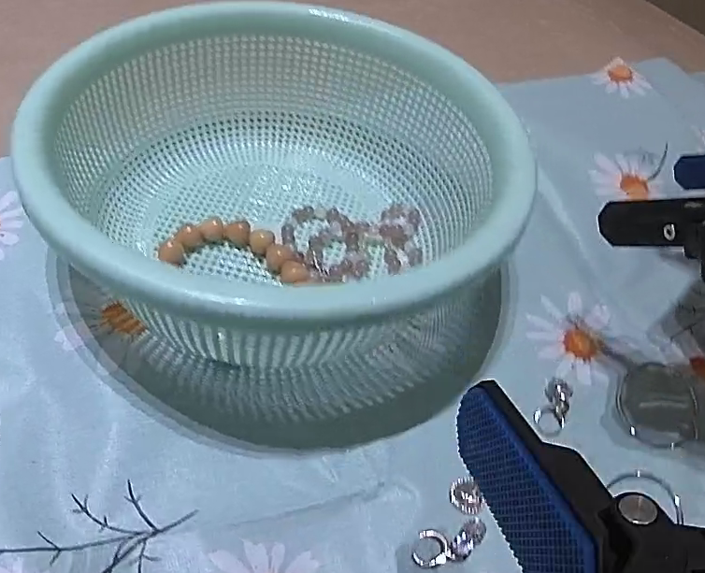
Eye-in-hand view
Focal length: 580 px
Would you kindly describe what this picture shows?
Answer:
A pale green mesh basket holding beaded jewellery sits on a flowery cloth, with small shiny ring-shaped items nearby and black and blue gripper parts at the right.
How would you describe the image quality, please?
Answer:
Somewhat soft and slightly grainy.
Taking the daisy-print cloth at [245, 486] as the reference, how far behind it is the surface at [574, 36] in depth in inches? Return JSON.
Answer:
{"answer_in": 11.6}
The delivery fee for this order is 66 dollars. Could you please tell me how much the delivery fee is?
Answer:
The delivery fee is 66 dollars.
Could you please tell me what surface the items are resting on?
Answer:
They are resting on a pale blue cloth printed with white and orange daisies.
